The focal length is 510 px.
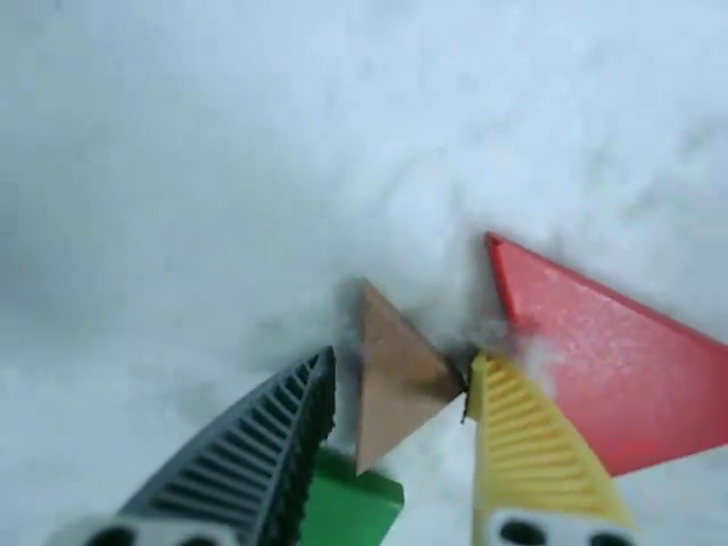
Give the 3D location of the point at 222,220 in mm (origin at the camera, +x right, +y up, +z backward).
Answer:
(-30, 12, -110)

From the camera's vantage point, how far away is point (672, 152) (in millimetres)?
105

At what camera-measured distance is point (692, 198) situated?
0.11m

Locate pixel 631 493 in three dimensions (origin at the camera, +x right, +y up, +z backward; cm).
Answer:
(7.1, -5.8, -13.7)

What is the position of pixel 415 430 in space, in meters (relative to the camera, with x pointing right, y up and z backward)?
(0.012, -0.036, -0.119)

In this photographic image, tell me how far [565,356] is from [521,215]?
3.5 cm

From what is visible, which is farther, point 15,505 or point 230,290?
point 15,505

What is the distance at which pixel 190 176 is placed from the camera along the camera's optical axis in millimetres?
107

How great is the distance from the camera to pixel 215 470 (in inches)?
3.44

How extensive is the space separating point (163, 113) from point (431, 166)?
0.06 m

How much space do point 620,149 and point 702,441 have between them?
7.4 centimetres

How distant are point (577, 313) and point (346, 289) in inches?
2.03

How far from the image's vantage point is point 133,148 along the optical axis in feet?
0.35

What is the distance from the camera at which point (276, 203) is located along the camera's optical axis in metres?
0.11

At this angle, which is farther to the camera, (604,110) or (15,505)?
(15,505)

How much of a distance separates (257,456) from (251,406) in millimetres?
12

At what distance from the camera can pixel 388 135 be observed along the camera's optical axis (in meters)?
0.10

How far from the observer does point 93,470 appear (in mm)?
134

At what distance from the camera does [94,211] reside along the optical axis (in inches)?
4.33

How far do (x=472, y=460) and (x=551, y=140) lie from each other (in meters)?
0.08
